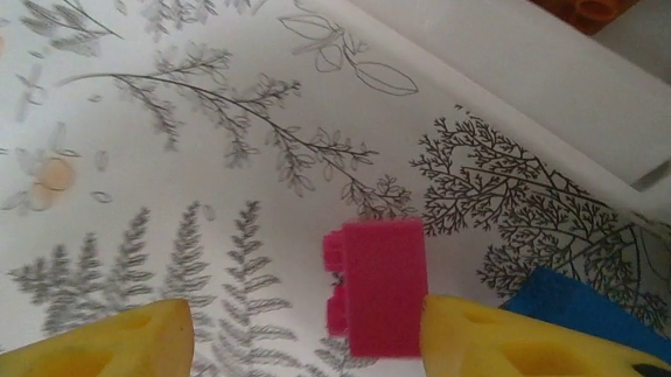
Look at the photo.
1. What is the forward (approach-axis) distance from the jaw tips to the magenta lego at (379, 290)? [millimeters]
12 millimeters along the approach axis.
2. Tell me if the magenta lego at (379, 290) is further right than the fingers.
Yep.
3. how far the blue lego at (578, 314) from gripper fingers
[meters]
0.060 meters from the fingertips.
